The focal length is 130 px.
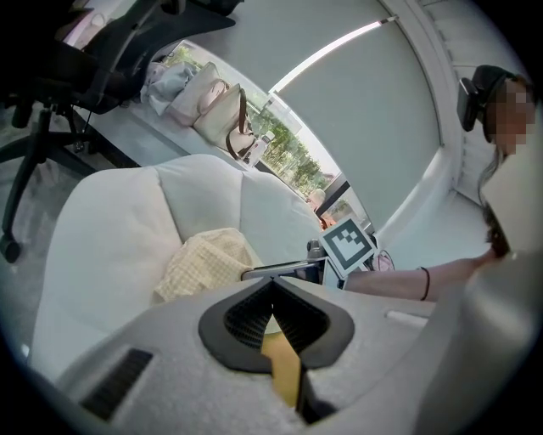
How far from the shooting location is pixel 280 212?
48.3 centimetres

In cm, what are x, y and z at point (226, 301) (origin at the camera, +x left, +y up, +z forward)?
(2.6, -5.3, 6.6)

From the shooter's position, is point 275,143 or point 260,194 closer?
point 260,194

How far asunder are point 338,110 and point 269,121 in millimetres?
546

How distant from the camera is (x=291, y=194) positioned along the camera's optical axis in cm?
56.1

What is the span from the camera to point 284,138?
1.043 m

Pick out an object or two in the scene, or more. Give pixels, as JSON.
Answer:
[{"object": "cloth", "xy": [208, 263]}]

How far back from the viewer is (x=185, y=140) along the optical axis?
43.4 centimetres

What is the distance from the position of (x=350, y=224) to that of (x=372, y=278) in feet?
0.286

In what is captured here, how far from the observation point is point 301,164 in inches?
46.61

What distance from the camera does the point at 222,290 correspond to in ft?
0.256

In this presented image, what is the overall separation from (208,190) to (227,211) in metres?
0.072

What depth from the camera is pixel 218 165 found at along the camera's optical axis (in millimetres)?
324

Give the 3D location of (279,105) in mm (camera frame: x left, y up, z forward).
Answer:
(-67, 831, 816)

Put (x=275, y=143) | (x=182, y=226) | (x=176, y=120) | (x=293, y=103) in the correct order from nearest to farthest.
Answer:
(x=182, y=226)
(x=176, y=120)
(x=293, y=103)
(x=275, y=143)

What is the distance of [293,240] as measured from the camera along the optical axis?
1.609 feet

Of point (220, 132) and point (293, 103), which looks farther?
point (293, 103)

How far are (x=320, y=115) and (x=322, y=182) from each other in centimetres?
64.8
